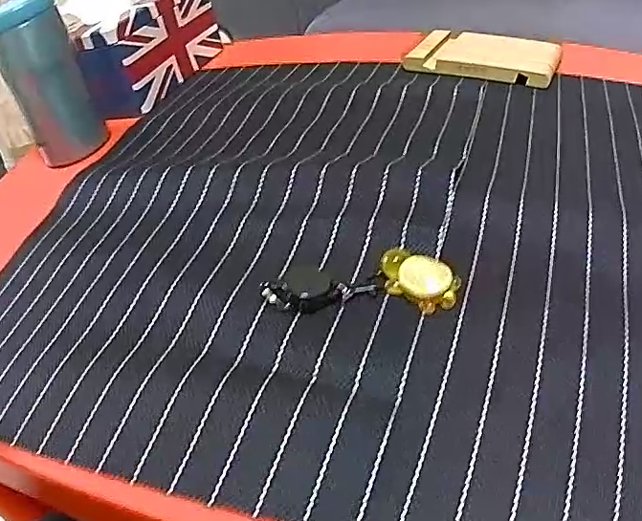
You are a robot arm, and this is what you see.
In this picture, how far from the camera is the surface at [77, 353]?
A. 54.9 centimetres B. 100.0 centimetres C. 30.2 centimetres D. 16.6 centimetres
C
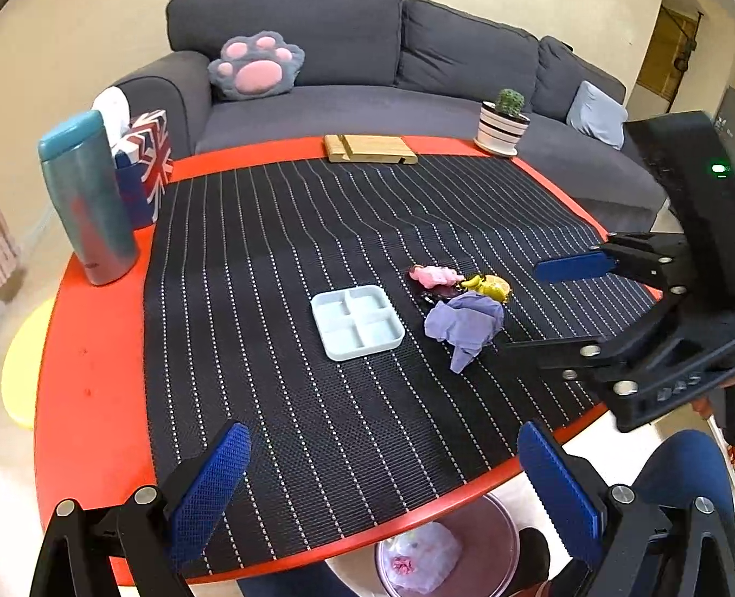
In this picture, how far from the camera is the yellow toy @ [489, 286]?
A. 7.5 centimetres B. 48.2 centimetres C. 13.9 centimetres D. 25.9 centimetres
D
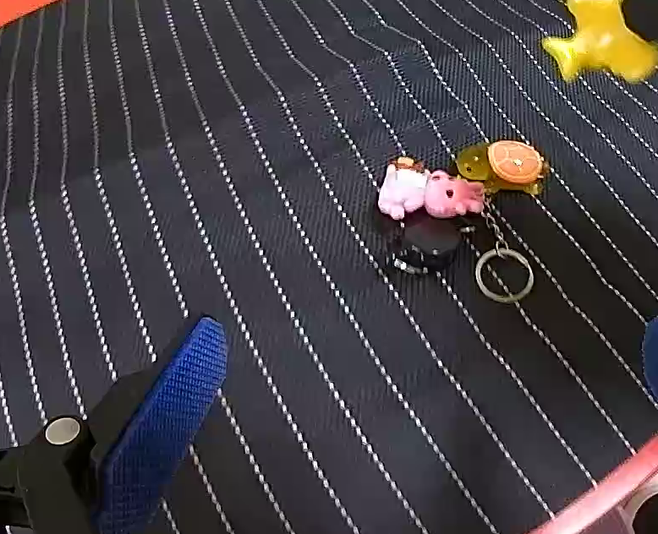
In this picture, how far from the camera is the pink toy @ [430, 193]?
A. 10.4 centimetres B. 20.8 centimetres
B
